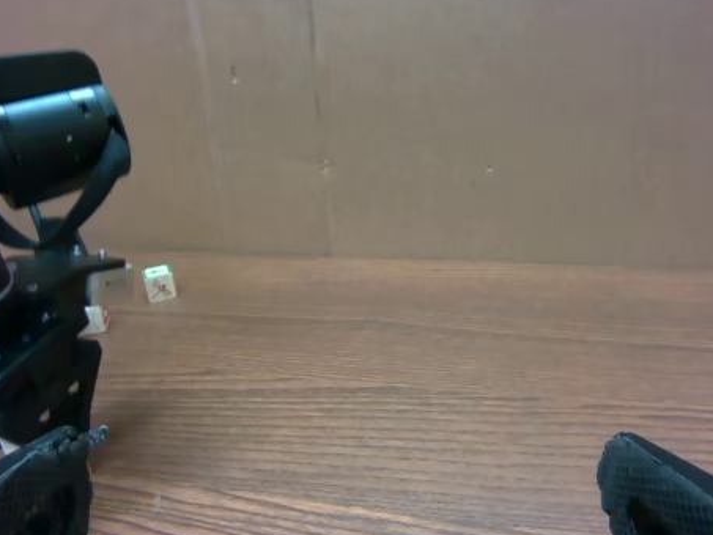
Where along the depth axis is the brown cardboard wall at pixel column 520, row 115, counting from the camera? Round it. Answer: Close to 55 cm.
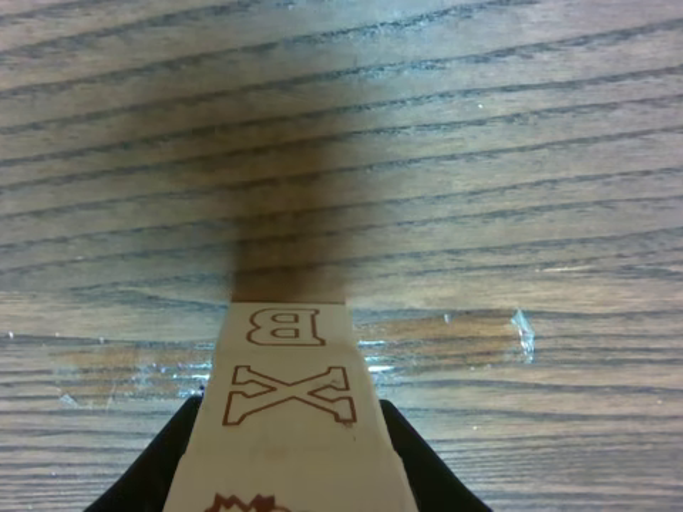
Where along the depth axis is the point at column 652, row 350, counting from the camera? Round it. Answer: Close to 13 cm.
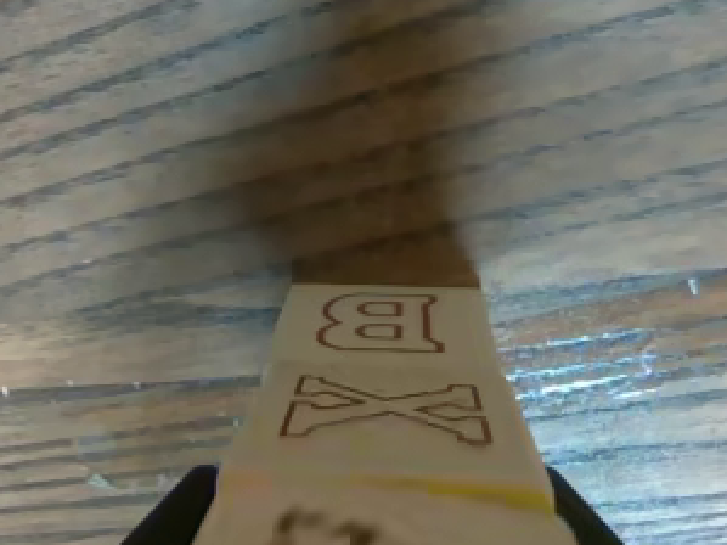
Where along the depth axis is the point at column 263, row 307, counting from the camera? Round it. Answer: Close to 13 cm.
